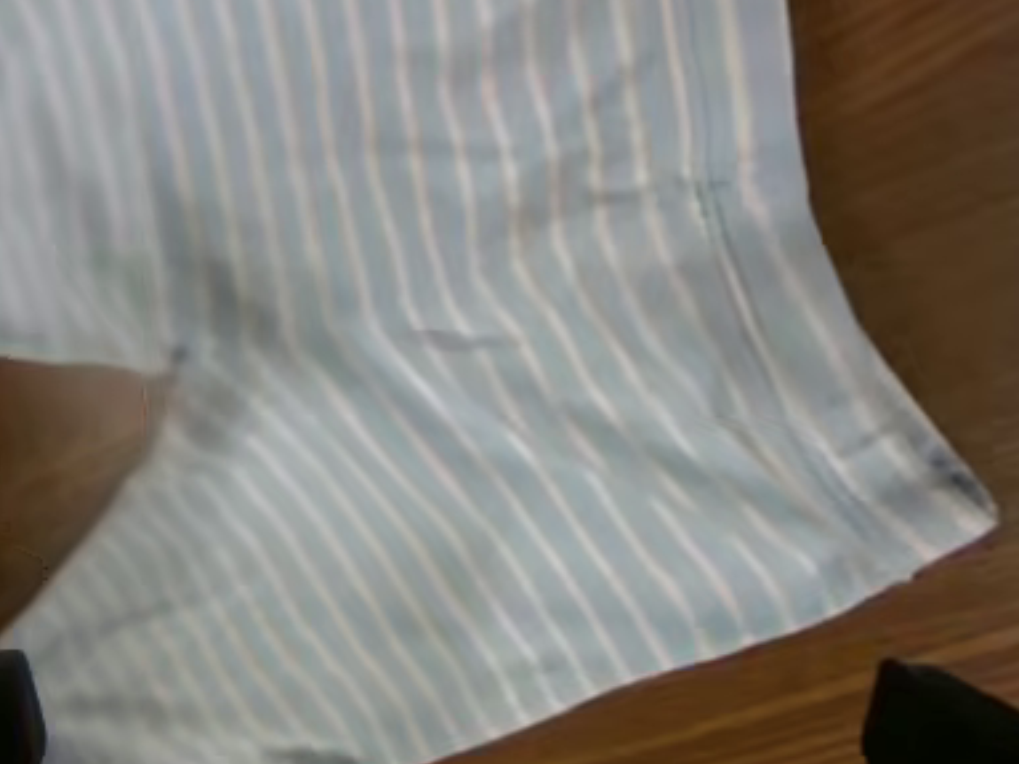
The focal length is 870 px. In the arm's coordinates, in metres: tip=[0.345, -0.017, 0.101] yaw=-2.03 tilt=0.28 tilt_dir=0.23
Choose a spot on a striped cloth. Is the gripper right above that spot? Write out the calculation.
Striped cloth: pixel (349, 158)
Where the gripper would land: (561, 425)
Offset right in the picture ~ -0.051 m
Offset up in the picture ~ 0.062 m
Picture right, in the arm's axes = (cos(yaw), sin(yaw)) = (cos(-2.03), sin(-2.03)) = (-0.443, -0.896)
Picture up, in the arm's axes = (-sin(yaw), cos(yaw)) = (0.896, -0.443)
Move = offset right * picture right + offset up * picture up = -0.051 * (-0.443, -0.896) + 0.062 * (0.896, -0.443) = (0.078, 0.018) m
Target = tip + move = (0.345, -0.017) + (0.078, 0.018) = (0.423, 0.001) m
Distance to move = sqrt(0.078**2 + 0.018**2) = 0.080 m
Lined up (within 0.02 m)? 0.080 >= 0.02, so no
